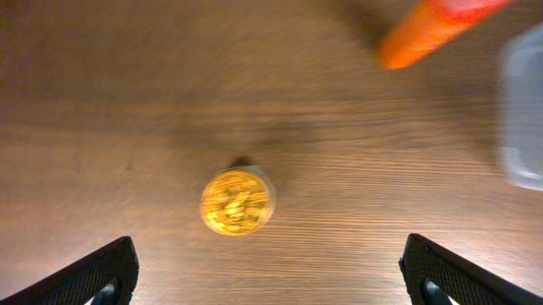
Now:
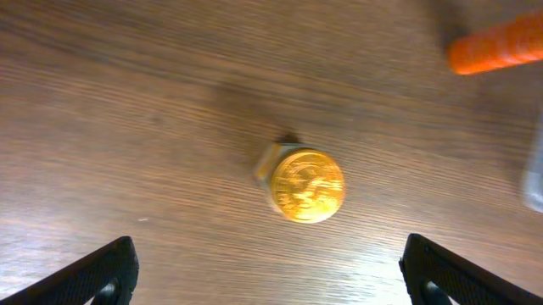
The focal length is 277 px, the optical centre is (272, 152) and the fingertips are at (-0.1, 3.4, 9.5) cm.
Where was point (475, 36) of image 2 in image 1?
[399, 29]
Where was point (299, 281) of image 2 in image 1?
[279, 293]
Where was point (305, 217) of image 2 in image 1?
[238, 229]
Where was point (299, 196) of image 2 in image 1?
[229, 212]
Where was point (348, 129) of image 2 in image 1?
[295, 142]
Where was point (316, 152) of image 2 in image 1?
[238, 171]
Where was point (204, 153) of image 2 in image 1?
[171, 188]
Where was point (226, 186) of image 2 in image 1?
[194, 213]
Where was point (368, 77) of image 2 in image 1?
[304, 92]
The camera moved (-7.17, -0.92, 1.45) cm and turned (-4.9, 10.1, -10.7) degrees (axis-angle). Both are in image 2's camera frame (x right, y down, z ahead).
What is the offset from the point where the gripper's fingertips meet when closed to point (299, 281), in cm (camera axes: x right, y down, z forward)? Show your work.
Match in image 1: (279, 293)
Lens distortion: small
Corrected for the turn = (279, 293) rotated by (4.9, -10.1, 10.7) degrees = (207, 261)
Shift in x = 207 - 299 = -92 px
Pixels from centre = 207 - 272 = -65 px
Depth = (focal length * move right - pixels from centre * move ahead) / shift = (277 * (-7.17) - (-65) * 1.45) / (-92) = (-1986.09 - (-94.25)) / (-92) = -1891.84 / (-92) = 20.6 cm
Right of the camera = (x - centre x) * depth / focal length = (299 - 272) * 20.6 / 277 = 2.0 cm
Down from the camera = (y - centre y) * depth / focal length = (281 - 152) * 20.6 / 277 = 9.6 cm
From the fingertips = (right, down, depth) - fingertips = (2.0, 9.6, 20.6) - (-0.1, 3.4, 9.5) = (2.1, 6.2, 11.1) cm
Between the fingers? no
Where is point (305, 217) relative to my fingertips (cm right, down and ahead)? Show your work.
Match in image 1: (238, 229)
Lens distortion: small
Corrected for the turn = (238, 229) rotated by (4.9, -10.1, 10.7) degrees = (176, 194)
Shift in x = 176 - 305 = -129 px
Pixels from centre = 176 - 272 = -96 px
Depth = (focal length * move right - pixels from centre * move ahead) / shift = (277 * (-7.17) - (-96) * 1.45) / (-129) = (-1986.09 - (-139.2)) / (-129) = -1846.89 / (-129) = 14.3 cm
Right of the camera = (x - centre x) * depth / focal length = (305 - 272) * 14.3 / 277 = 1.7 cm
Down from the camera = (y - centre y) * depth / focal length = (217 - 152) * 14.3 / 277 = 3.4 cm
From the fingertips = (right, down, depth) - fingertips = (1.7, 3.4, 14.3) - (-0.1, 3.4, 9.5) = (1.8, 0.0, 4.8) cm
Between the fingers? no
